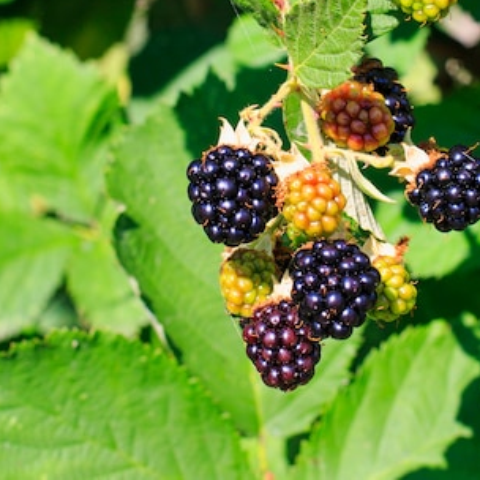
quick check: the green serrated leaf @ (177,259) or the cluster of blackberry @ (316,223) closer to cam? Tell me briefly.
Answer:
Closer: the cluster of blackberry
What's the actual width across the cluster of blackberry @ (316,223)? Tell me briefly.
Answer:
Around 5.4 centimeters across.
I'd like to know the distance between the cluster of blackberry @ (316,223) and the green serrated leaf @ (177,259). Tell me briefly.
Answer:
The distance is about 10.6 centimeters.
